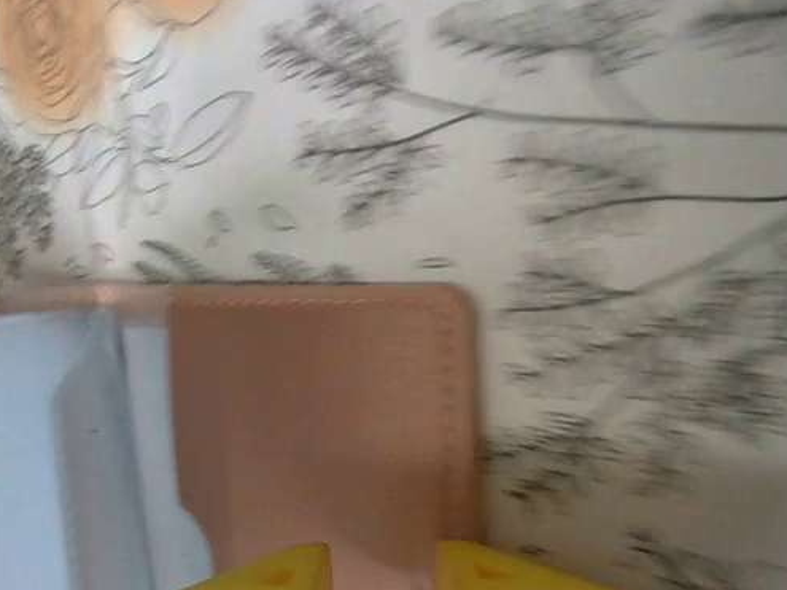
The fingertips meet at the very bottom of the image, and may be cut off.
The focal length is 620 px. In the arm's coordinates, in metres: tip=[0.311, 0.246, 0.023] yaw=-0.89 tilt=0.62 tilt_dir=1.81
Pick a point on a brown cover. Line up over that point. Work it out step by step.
Brown cover: pixel (325, 412)
Where the gripper would land: (410, 550)
Error right in the image ≈ -0.016 m
Error up in the image ≈ 0.021 m
Image right, in the arm's axes = (cos(yaw), sin(yaw)) = (cos(-0.89), sin(-0.89)) = (0.629, -0.777)
Image up, in the arm's axes = (-sin(yaw), cos(yaw)) = (0.777, 0.629)
Move = error right * image right + error up * image up = -0.016 * (0.629, -0.777) + 0.021 * (0.777, 0.629) = (0.006, 0.026) m
New position = tip + move = (0.311, 0.246) + (0.006, 0.026) = (0.317, 0.272) m
Length of the move = sqrt(0.006^2 + 0.026^2) = 0.027 m
Lined up before moving (within 0.02 m)? 0.027 >= 0.02, so no
